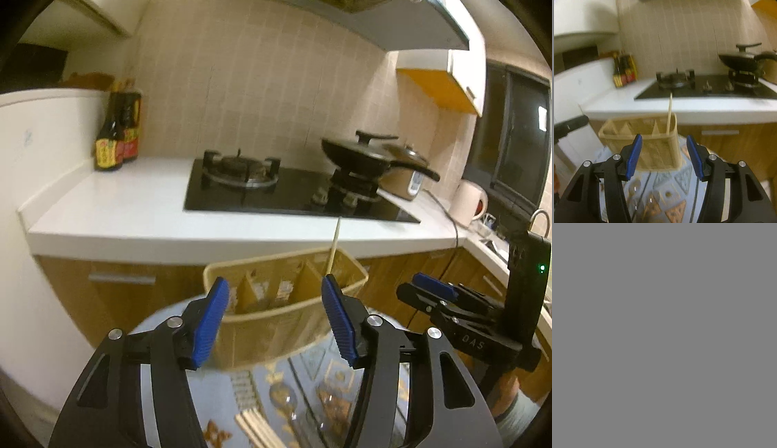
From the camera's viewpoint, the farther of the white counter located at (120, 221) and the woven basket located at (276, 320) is the white counter.
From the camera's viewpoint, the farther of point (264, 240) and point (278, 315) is point (264, 240).
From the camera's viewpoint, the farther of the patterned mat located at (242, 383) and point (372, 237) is point (372, 237).
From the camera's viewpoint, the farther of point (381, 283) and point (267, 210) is point (381, 283).
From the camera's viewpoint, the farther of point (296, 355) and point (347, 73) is point (347, 73).
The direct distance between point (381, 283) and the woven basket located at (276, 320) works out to fifty-two centimetres.
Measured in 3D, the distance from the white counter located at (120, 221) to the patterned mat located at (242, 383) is thirty-one centimetres.
